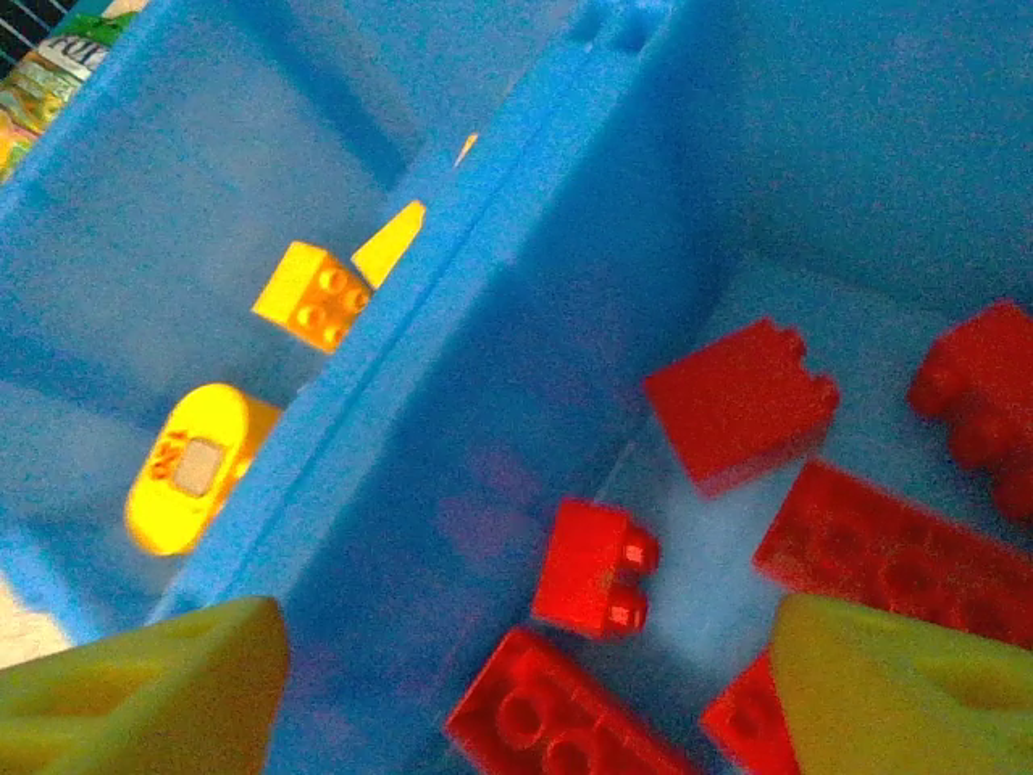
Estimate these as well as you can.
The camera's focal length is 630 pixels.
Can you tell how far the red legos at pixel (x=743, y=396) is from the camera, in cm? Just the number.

16.7

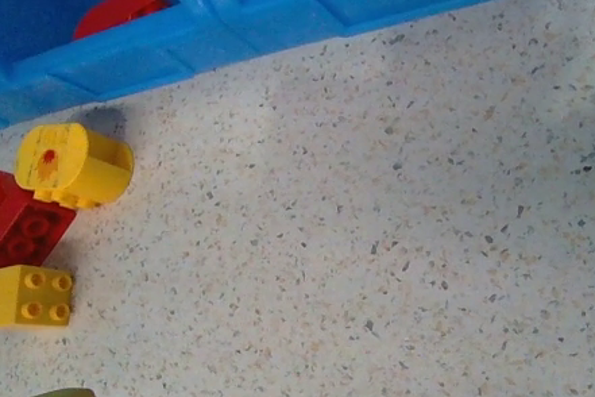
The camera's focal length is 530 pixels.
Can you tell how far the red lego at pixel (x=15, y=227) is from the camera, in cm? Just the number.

29.9

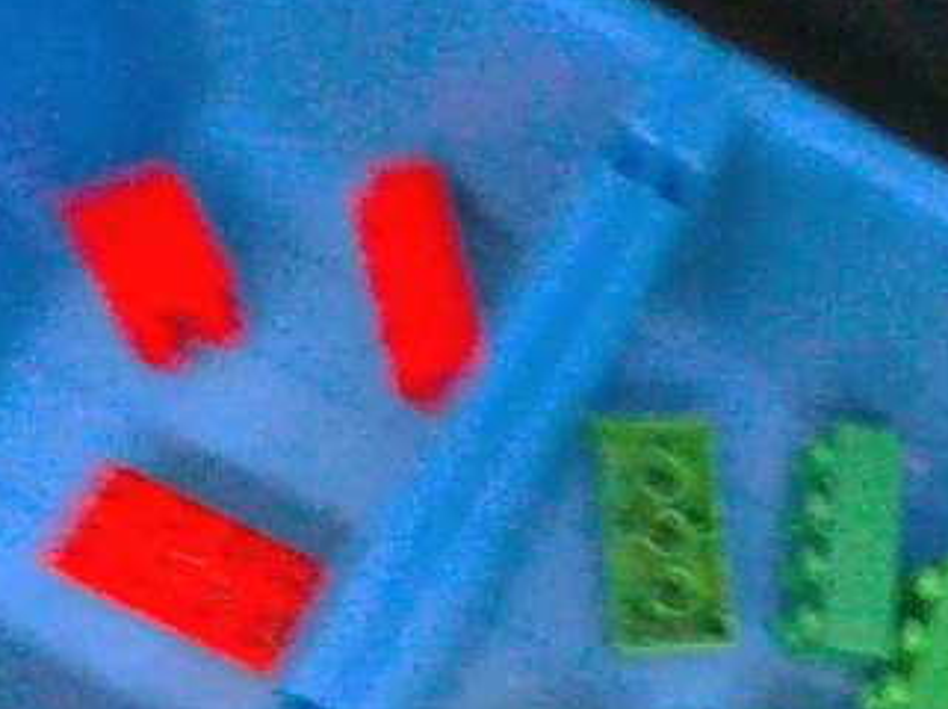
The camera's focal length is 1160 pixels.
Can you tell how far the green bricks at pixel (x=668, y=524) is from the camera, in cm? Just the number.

31.8

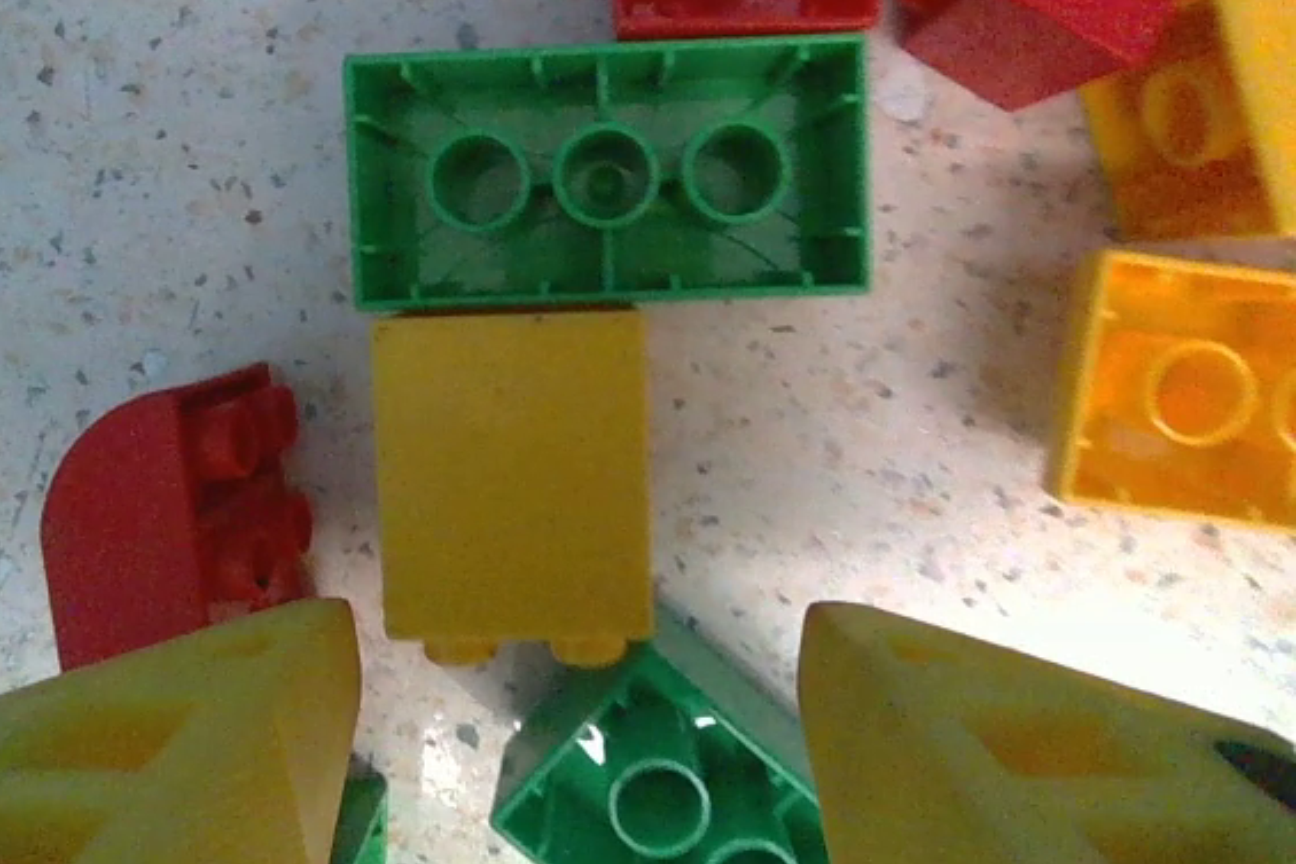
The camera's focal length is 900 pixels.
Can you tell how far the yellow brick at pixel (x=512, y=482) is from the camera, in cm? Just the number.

10.2

